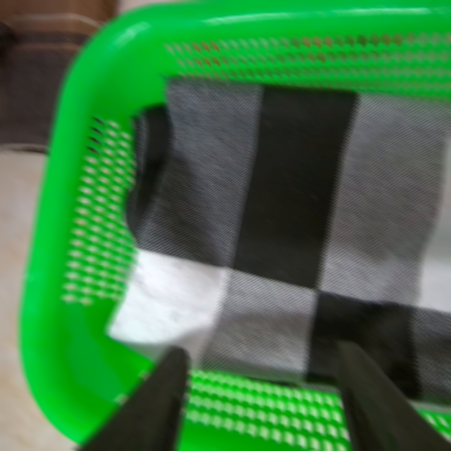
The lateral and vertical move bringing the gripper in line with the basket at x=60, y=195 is 140 mm left and 25 mm up.
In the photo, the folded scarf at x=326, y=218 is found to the right of the gripper.
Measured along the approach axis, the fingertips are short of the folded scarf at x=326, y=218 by 126 mm.
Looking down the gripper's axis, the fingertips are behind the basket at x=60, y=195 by 104 mm.
